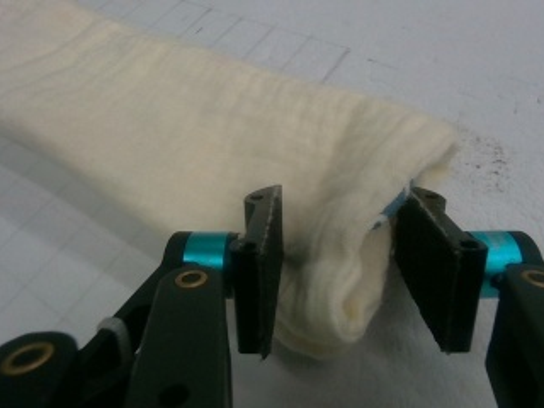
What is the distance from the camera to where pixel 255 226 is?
7.5cm

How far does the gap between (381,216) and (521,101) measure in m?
0.087

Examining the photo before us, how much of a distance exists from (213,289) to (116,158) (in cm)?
7.6

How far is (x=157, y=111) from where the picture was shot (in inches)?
5.30

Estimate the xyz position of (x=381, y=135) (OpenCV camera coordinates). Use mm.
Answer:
(31, -19, 101)

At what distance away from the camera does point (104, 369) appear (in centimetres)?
5.7

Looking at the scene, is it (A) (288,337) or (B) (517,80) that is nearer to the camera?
(A) (288,337)

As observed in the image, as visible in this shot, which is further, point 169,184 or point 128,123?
point 128,123

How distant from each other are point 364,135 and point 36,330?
11.1 cm

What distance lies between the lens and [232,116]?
0.127 m

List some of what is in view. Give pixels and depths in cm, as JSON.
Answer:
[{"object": "cloth", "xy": [155, 109], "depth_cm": 13.5}]

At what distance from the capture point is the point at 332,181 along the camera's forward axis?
0.330 ft

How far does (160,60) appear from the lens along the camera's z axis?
0.154 meters

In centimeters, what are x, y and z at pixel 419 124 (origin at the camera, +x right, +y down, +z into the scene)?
(4.1, -2.2, 10.0)

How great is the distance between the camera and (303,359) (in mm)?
93

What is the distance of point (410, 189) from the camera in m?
0.090

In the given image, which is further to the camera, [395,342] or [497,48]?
[497,48]

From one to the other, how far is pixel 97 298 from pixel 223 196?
0.163ft
